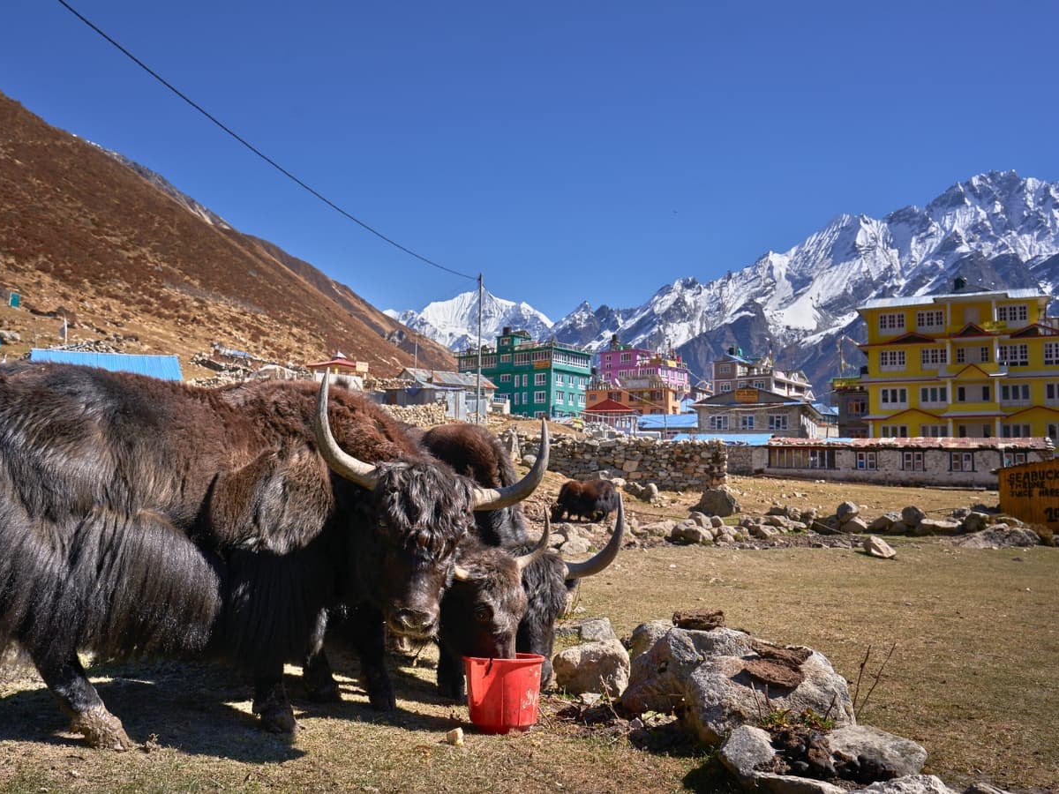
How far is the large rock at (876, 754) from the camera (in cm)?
279.5
